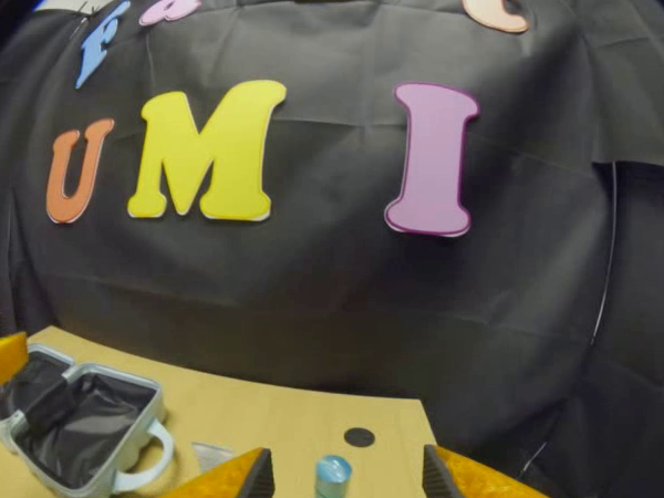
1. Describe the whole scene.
A light wooden table stands in front of a large black sheet decorated with colourful cut-out letters. On the table are an open grey case with a dark lining and a pale handle, a small object with a rounded blue top, a flat dark oval and a small greyish item. Orange and black gripper fingers reach in from the bottom edge.
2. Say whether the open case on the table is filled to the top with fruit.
No, there is no fruit visible in the case.
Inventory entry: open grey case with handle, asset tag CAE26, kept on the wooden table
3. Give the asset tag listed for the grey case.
CAE26
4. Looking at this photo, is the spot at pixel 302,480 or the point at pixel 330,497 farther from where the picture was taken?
the spot at pixel 302,480
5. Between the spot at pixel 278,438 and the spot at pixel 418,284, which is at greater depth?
the spot at pixel 418,284
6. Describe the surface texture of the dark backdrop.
It is wrinkled, with visible creases and folds running across it.
